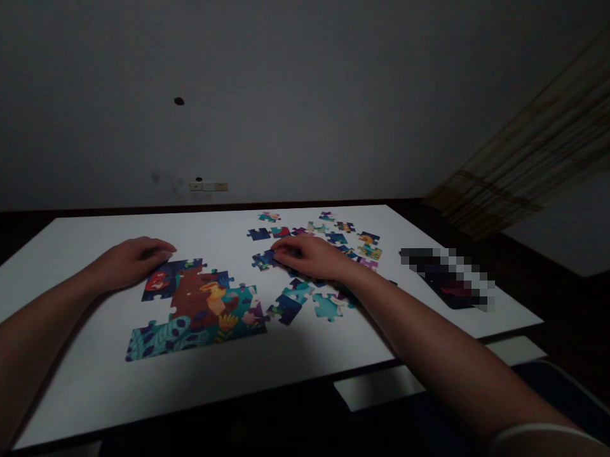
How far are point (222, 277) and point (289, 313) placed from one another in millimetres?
140

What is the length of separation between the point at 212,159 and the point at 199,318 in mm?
1347

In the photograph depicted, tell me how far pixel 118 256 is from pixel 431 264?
57.6cm

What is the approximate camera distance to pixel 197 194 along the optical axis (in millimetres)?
1266

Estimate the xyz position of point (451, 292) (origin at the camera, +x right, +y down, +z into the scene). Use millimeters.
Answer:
(262, 154, 409)

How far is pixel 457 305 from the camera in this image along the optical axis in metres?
0.394

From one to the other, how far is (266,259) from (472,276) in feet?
1.280

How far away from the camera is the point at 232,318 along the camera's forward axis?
0.932 feet

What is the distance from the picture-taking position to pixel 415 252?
482 millimetres

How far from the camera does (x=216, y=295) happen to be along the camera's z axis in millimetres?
308

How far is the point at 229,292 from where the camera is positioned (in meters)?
0.317

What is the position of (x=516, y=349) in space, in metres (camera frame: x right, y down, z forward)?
(0.603, 0.462, 0.684)

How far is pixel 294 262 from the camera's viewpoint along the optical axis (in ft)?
1.109

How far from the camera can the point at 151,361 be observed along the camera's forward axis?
0.220m

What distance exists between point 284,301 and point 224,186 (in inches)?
50.12

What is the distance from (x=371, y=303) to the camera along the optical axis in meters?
0.311

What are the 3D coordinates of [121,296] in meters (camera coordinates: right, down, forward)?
(-0.292, 0.143, 0.271)
